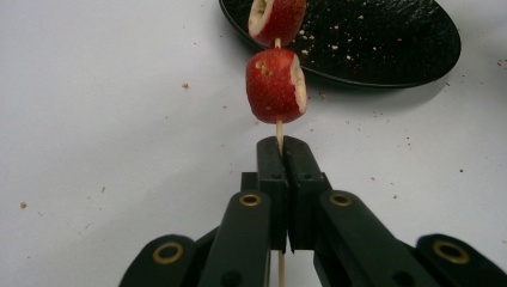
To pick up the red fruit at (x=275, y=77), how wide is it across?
roughly 21 mm
